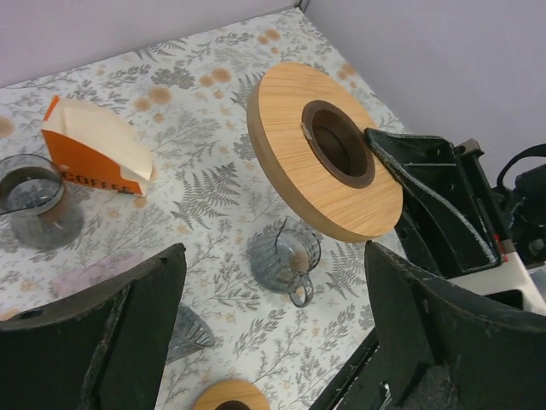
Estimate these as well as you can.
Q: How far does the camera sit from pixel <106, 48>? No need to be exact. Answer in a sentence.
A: Seen from the camera, pixel <106, 48> lies at a depth of 62 centimeters.
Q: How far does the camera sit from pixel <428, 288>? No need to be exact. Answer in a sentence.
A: Seen from the camera, pixel <428, 288> lies at a depth of 9 centimeters.
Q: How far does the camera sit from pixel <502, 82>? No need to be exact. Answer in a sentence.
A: Seen from the camera, pixel <502, 82> lies at a depth of 73 centimeters.
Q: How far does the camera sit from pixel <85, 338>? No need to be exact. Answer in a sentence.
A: Seen from the camera, pixel <85, 338> lies at a depth of 7 centimeters.
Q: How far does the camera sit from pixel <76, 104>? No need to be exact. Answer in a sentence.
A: Seen from the camera, pixel <76, 104> lies at a depth of 43 centimeters.
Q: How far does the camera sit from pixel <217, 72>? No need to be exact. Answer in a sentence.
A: Seen from the camera, pixel <217, 72> lies at a depth of 72 centimeters.
